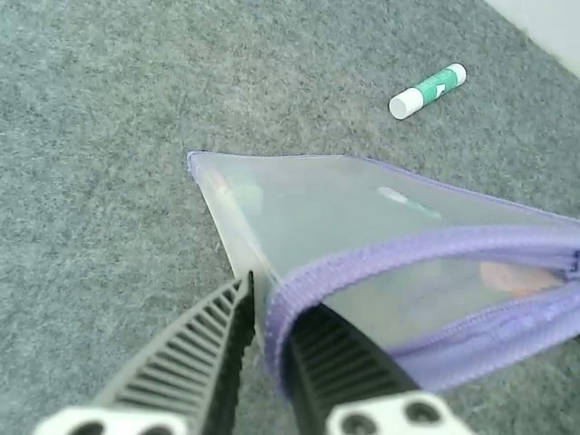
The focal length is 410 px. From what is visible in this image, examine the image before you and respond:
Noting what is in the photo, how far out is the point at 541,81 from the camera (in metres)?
0.446

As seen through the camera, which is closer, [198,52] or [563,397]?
[198,52]

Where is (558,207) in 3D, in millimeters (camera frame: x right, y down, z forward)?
(275, -12, 420)

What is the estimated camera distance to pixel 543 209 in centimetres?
41.1

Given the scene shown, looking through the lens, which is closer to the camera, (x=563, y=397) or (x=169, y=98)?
(x=169, y=98)

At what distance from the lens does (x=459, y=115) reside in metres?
0.396

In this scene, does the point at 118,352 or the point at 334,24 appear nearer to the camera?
the point at 118,352

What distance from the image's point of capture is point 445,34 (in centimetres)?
41.0

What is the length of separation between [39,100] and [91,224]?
8.8 centimetres

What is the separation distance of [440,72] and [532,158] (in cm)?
13.5

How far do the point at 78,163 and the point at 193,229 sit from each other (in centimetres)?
8.5

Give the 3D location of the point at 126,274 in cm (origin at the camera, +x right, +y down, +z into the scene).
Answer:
(-10.5, 3.6, 26.6)

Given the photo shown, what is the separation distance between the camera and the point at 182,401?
82 mm

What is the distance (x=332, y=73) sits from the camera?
13.93 inches

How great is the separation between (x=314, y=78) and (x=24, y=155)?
0.222 m

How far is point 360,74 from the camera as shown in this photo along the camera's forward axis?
1.195 ft

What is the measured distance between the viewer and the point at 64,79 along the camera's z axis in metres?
0.276
